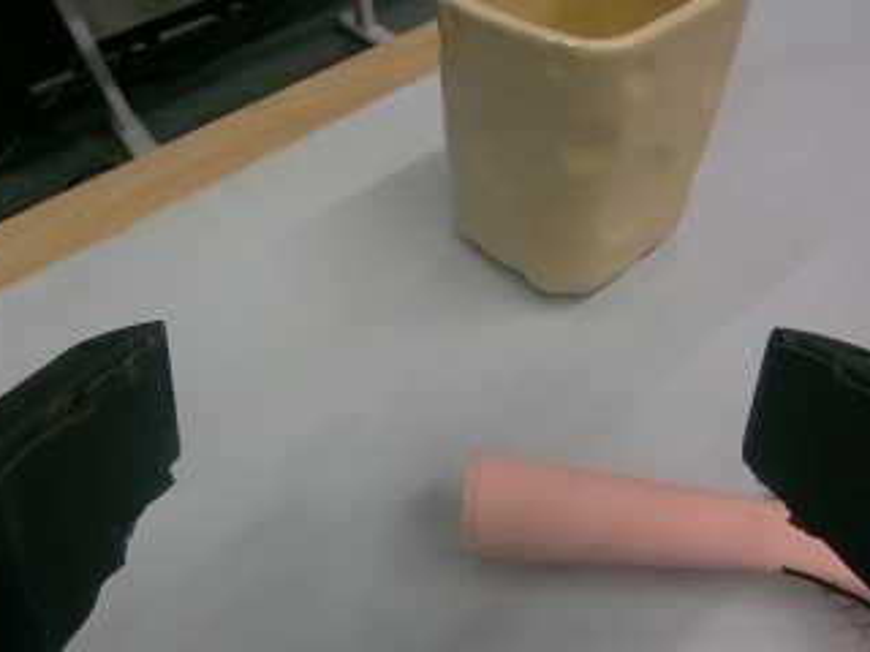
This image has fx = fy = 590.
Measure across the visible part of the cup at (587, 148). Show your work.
Physical size ≈ 9.7 cm
Edges: (447, 148), (705, 148)
Size in pixels = 705 − 447 = 258 px
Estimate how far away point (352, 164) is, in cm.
33.0
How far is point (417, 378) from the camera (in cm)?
23.4
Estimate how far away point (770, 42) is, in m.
0.362
